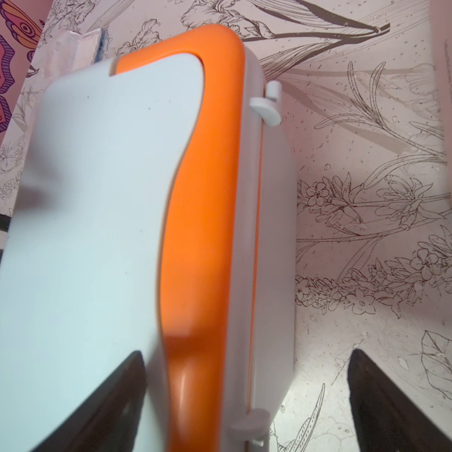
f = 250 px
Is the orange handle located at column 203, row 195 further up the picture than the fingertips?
Yes.
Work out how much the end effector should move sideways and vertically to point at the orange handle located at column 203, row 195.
Shift it 1.8cm left and 5.0cm up.
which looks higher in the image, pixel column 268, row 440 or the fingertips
The fingertips are higher in the image.
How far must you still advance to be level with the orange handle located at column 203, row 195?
3.5cm from the fingertips.
